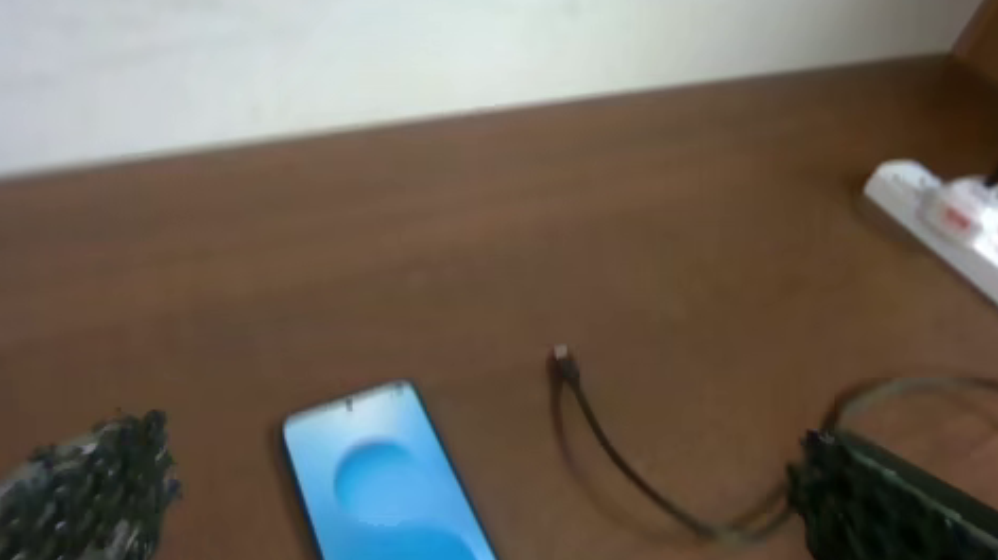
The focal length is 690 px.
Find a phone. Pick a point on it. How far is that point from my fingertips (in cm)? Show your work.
Where the fingertips would meet: pixel (489, 461), depth ≈ 9.5 cm
Phone: pixel (402, 546), depth ≈ 31.8 cm
Forward = object depth - fingertip depth = 31.8 - 9.5 = 22.3 cm
Right of the fingertips ≈ -4.3 cm
Down from the fingertips ≈ 11.9 cm
Distance = √(forward² + right² + down²) = √(22.3² + (-4.3)² + 11.9²) = 25.6 cm
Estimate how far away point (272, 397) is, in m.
0.373
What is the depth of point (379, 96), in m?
0.556
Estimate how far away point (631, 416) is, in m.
0.404
